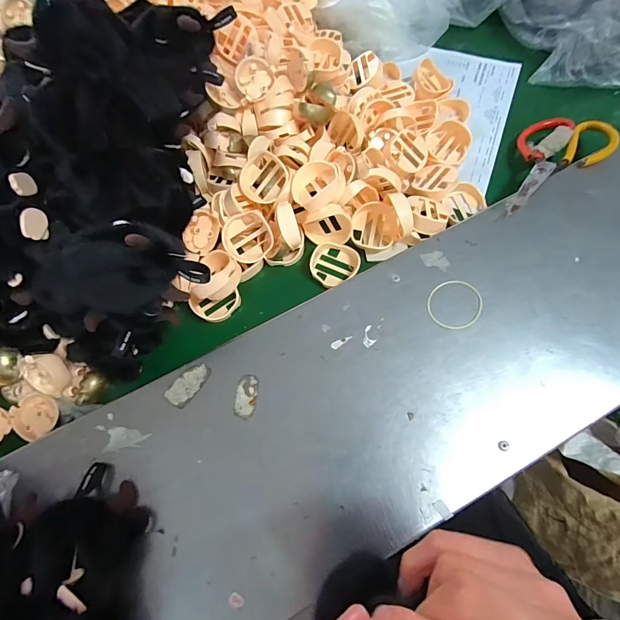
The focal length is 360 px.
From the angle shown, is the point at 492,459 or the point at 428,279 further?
the point at 428,279

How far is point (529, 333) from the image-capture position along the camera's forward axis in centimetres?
36.1

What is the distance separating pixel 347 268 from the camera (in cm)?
42.8

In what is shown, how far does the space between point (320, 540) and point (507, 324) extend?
273 mm

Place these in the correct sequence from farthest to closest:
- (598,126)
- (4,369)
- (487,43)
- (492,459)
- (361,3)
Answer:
(487,43) > (361,3) > (598,126) > (4,369) > (492,459)

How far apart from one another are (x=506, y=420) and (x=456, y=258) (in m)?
0.174

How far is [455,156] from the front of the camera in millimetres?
476

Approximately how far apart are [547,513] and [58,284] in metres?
0.753

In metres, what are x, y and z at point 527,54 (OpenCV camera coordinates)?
(0.337, -0.395, 0.554)

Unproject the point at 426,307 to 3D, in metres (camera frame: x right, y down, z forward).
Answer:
(0.124, -0.003, 0.379)

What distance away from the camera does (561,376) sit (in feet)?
1.129

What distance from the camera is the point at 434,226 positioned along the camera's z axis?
0.421 metres

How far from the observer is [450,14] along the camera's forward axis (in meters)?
0.562

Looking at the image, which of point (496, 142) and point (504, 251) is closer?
point (504, 251)

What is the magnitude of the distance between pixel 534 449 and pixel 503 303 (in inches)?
5.65

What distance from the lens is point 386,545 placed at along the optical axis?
30.0 centimetres

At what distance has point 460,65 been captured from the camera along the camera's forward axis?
0.551m

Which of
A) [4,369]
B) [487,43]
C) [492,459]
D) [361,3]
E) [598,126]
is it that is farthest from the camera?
[487,43]

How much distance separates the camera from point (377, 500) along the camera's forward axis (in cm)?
31.4

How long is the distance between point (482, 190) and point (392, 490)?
15.03 inches

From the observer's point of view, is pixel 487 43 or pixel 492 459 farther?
pixel 487 43

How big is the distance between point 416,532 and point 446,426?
0.094 meters

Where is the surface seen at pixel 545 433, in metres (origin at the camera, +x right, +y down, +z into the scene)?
(0.215, 0.113, 0.325)
